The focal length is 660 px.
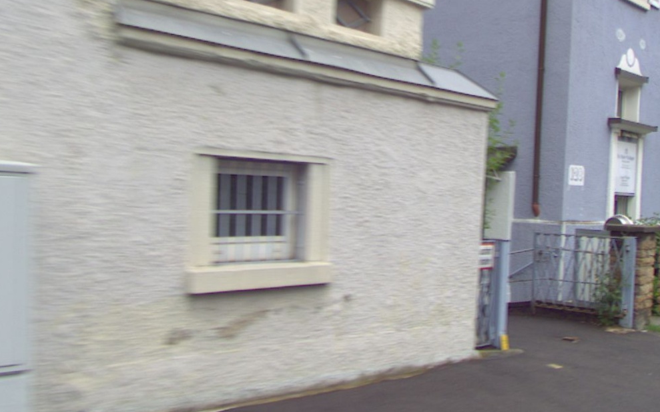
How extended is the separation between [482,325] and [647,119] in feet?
27.3

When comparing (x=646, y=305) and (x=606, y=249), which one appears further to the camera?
(x=606, y=249)

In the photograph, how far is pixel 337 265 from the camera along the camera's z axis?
4949mm

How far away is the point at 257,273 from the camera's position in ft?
14.3

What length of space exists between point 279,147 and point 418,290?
1.82 m

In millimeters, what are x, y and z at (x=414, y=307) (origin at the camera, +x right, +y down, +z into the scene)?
(704, 817, 5528)

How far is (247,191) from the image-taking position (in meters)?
4.59

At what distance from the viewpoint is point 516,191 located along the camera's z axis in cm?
1168

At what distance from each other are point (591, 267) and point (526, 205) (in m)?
2.64

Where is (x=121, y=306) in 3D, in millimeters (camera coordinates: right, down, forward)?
(-1215, 563, 3811)

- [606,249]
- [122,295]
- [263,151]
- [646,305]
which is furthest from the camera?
[606,249]

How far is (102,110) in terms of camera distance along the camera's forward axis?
3.73 metres

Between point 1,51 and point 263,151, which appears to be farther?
point 263,151

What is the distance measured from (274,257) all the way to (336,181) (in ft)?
2.39

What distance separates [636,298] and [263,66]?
6.39 meters

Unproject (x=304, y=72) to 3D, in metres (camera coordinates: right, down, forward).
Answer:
(-0.18, -0.90, 4.65)

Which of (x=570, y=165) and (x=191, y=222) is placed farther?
(x=570, y=165)

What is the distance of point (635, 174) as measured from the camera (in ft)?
41.0

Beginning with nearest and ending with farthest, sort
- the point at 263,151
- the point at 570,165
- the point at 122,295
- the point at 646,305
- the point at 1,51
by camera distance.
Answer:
the point at 1,51, the point at 122,295, the point at 263,151, the point at 646,305, the point at 570,165

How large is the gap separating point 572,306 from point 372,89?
5429 mm

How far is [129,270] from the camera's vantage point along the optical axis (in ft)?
12.6

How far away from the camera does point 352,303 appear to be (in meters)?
5.05

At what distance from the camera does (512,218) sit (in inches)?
460
